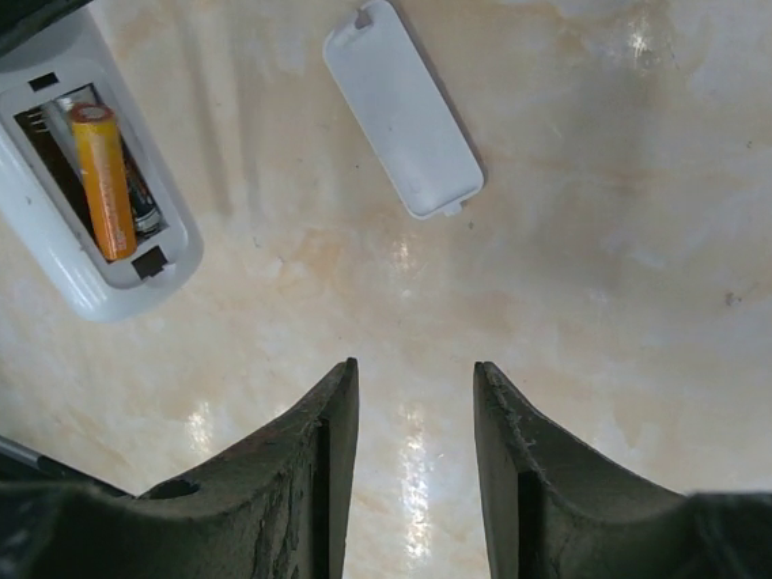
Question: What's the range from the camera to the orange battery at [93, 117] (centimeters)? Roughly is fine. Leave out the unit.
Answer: 15

